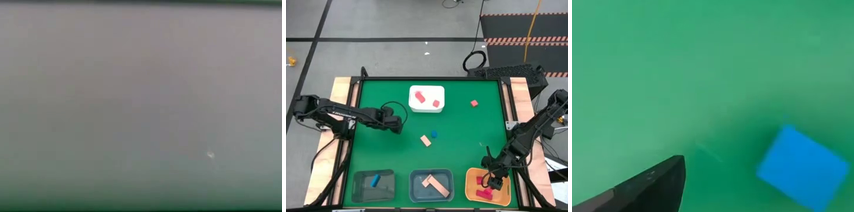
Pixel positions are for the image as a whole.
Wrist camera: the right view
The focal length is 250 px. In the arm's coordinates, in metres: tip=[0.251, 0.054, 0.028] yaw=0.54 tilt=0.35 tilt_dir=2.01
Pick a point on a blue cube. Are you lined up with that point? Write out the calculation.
Blue cube: at (802, 168)
Spot straight below the gripper: (770, 167)
Error right in the image ≈ 0.013 m
Error up in the image ≈ 0.000 m
Image right, in the arm's axes = (cos(yaw), sin(yaw)) = (cos(0.54), sin(0.54)) = (0.858, 0.514)
Image up, in the arm's axes = (-sin(yaw), cos(yaw)) = (-0.514, 0.858)
Move = error right · image right + error up · image up = 0.013 · (0.858, 0.514) + 0.000 · (-0.514, 0.858) = (0.011, 0.007) m
Goal = tip + move = (0.251, 0.054) + (0.011, 0.007) = (0.262, 0.061) m
Distance to move = √(0.011² + 0.007²) = 0.013 m
Lined up (within 0.02 m)? 0.013 < 0.02, so yes
